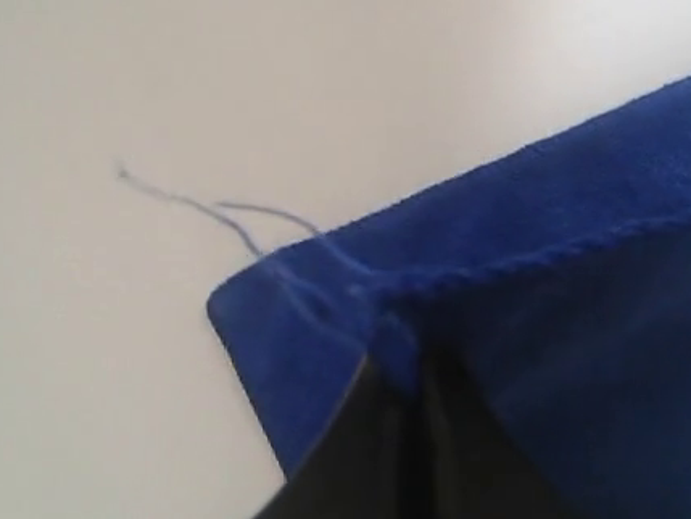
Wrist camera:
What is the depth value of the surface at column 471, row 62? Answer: 352 millimeters
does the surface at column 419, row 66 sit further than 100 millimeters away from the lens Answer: Yes
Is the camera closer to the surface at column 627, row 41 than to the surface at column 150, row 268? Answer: No
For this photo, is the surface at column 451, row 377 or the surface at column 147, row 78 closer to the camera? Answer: The surface at column 451, row 377
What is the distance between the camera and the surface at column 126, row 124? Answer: 332 millimeters
